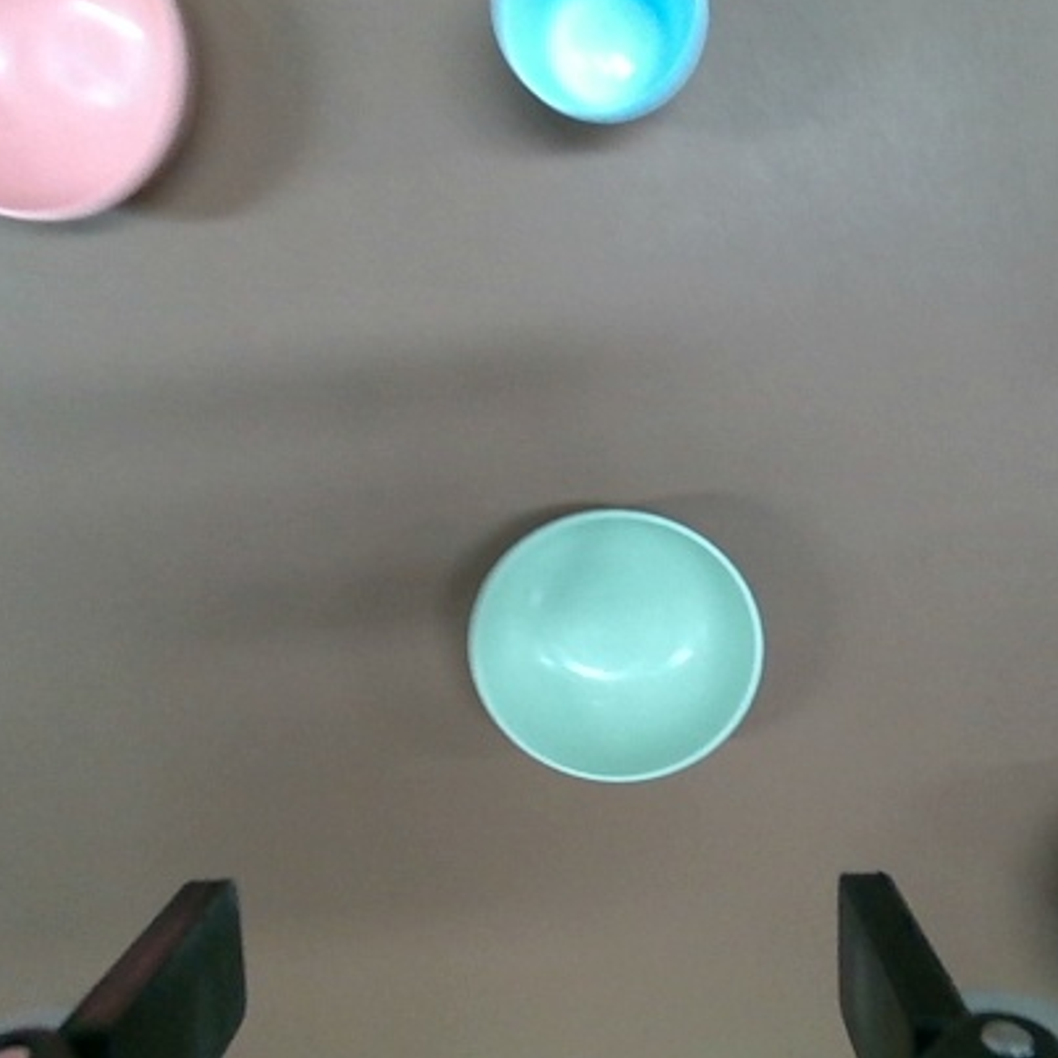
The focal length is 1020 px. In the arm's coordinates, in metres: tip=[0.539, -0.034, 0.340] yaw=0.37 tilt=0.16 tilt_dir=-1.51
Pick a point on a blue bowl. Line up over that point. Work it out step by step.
Blue bowl: pixel (599, 1)
Spot straight below the gripper: (614, 454)
Gap right in the image ~ -0.004 m
Gap up in the image ~ 0.201 m
Image right, in the arm's axes = (cos(yaw), sin(yaw)) = (cos(0.37), sin(0.37)) = (0.932, 0.362)
Image up, in the arm's axes = (-sin(yaw), cos(yaw)) = (-0.362, 0.932)
Move = gap right * image right + gap up * image up = -0.004 * (0.932, 0.362) + 0.201 * (-0.362, 0.932) = (-0.076, 0.186) m
New position = tip + move = (0.539, -0.034) + (-0.076, 0.186) = (0.463, 0.152) m
Length of the move = sqrt((-0.076)**2 + 0.186**2) = 0.201 m
Lined up to begin with (within 0.02 m)? 0.201 >= 0.02, so no
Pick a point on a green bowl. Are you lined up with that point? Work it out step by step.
Green bowl: pixel (613, 626)
Spot straight below the gripper: (614, 454)
Gap right in the image ~ -0.001 m
Gap up in the image ~ -0.089 m
Image right, in the arm's axes = (cos(yaw), sin(yaw)) = (cos(0.37), sin(0.37)) = (0.932, 0.362)
Image up, in the arm's axes = (-sin(yaw), cos(yaw)) = (-0.362, 0.932)
Move = gap right * image right + gap up * image up = -0.001 * (0.932, 0.362) + (-0.089) * (-0.362, 0.932) = (0.031, -0.083) m
New position = tip + move = (0.539, -0.034) + (0.031, -0.083) = (0.570, -0.117) m
Length of the move = sqrt(0.031**2 + (-0.083)**2) = 0.089 m
Lined up (within 0.02 m)? 0.089 >= 0.02, so no
